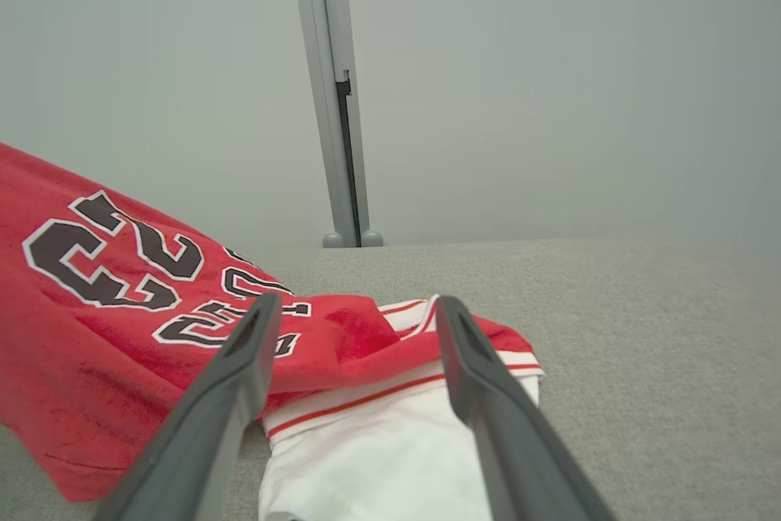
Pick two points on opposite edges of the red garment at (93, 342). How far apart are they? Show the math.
Real size: about 16.0 cm
Opposite edges: (41, 466), (150, 208)
Apparent size = sqrt((150 - 41)^2 + (466 - 208)^2) = 280 px
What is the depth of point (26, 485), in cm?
20.0
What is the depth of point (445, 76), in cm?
55.5
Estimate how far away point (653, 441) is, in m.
0.192
